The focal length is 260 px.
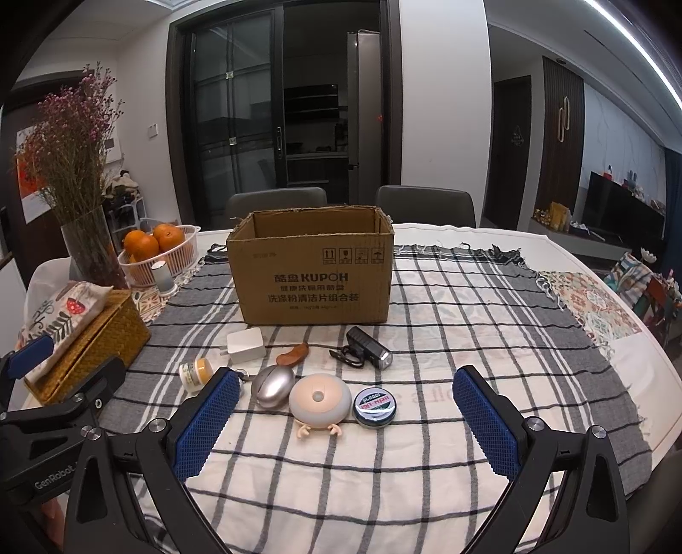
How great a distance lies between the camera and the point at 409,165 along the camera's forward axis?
1437 mm

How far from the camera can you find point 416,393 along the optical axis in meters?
0.303

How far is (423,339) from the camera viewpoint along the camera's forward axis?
0.383 meters

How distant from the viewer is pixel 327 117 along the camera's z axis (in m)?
3.078

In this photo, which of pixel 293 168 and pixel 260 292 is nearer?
pixel 260 292

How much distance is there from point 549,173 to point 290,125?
11.035ft

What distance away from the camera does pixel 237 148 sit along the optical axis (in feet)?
4.827

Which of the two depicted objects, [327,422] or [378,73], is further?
[378,73]

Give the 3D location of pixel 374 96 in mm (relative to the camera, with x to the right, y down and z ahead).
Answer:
(195, -1316, 1387)

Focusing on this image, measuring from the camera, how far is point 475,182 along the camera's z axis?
146.7 centimetres

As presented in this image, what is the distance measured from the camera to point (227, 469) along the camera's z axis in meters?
0.214

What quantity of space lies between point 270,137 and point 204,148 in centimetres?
50.8

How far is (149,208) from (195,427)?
219.8 centimetres

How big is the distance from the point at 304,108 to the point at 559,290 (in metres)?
3.649

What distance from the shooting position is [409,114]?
125.8 cm

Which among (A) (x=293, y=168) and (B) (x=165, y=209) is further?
(A) (x=293, y=168)

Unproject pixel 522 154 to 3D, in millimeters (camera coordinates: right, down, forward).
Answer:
(2106, -1646, 2265)

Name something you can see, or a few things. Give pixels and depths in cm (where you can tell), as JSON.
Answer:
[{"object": "small jar", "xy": [195, 372], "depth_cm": 28.3}, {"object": "wicker tissue box", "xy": [85, 341]}, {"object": "black bike light", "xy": [369, 354], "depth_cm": 33.5}, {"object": "open cardboard box", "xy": [313, 266], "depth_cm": 35.2}, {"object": "white charger", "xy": [246, 345], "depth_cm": 34.7}, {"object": "pink round lamp", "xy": [320, 403], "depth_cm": 26.2}]
